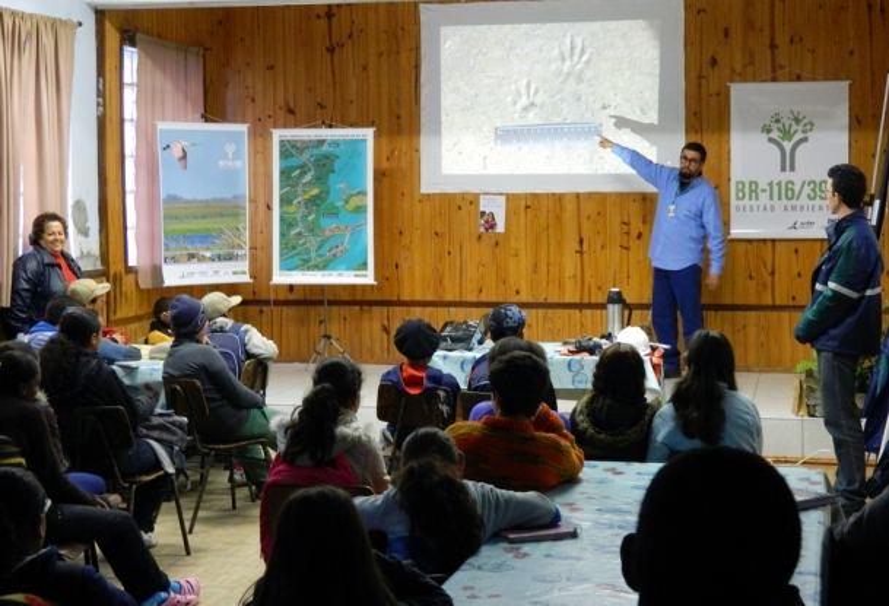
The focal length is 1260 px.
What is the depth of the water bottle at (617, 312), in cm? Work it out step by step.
Endpoints: (613, 287), (616, 336)
True size ≈ 30.0 cm
Size in pixels = √((616 − 613)² + (336 − 287)²) = 49 px
Distance = focal length × true size / size in pixels = 1260 × 30.0 / 49 = 771.4 cm
